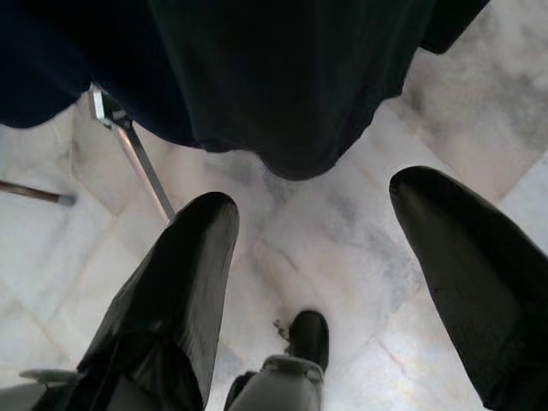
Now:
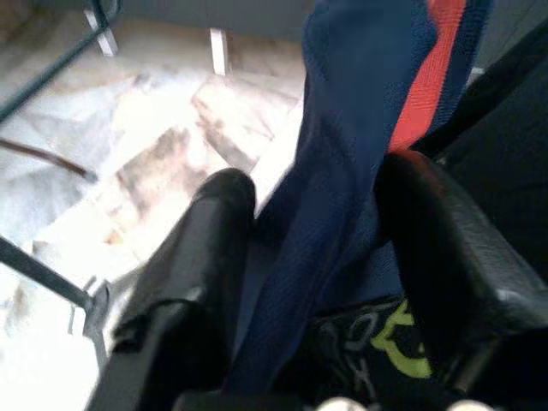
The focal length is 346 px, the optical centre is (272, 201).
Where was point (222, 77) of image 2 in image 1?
out of view
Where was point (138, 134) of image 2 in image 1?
out of view
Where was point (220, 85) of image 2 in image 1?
out of view
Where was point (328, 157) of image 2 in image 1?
moved
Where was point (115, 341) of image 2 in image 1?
on the gripper
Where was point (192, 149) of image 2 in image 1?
out of view
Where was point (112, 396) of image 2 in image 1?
on the gripper
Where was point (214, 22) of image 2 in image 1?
out of view
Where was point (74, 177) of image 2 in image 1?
out of view
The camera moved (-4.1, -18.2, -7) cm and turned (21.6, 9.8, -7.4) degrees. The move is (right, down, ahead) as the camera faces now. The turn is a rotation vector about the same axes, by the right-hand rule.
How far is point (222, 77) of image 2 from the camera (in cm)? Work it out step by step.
Match in image 1: out of view, so can't triangulate
Depth ≈ 113.2 cm
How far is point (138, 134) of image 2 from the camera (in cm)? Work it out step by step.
Match in image 1: out of view, so can't triangulate
Depth ≈ 100.2 cm
